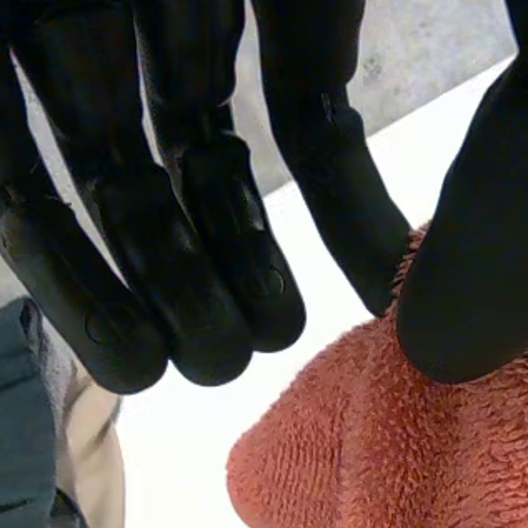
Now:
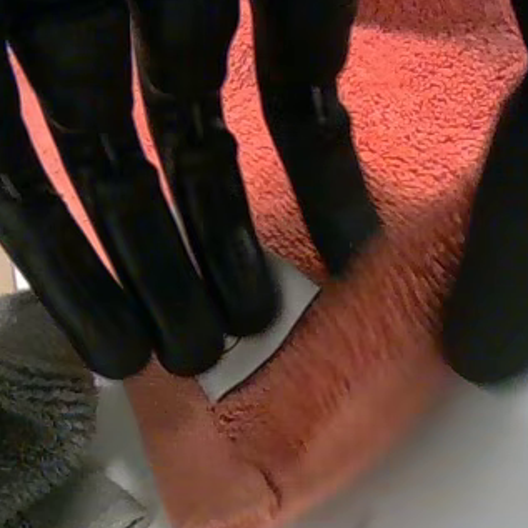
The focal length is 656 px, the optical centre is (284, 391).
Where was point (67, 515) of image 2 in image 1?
out of view
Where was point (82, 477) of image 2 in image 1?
out of view
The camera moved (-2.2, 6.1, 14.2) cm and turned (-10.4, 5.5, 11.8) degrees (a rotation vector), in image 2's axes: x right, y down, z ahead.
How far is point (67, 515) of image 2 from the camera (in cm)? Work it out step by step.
In image 1: out of view, so can't triangulate
Depth by eye: about 13.8 cm
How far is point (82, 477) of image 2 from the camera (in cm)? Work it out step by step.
In image 1: out of view, so can't triangulate
Depth by eye: about 14.5 cm
